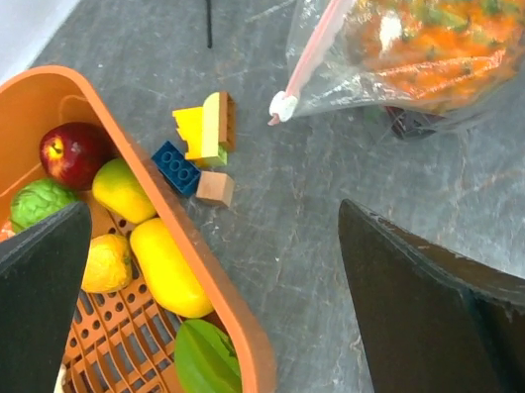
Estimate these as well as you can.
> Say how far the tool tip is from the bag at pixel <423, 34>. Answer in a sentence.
The distance from the fingertips to the bag at pixel <423, 34> is 0.170 m.
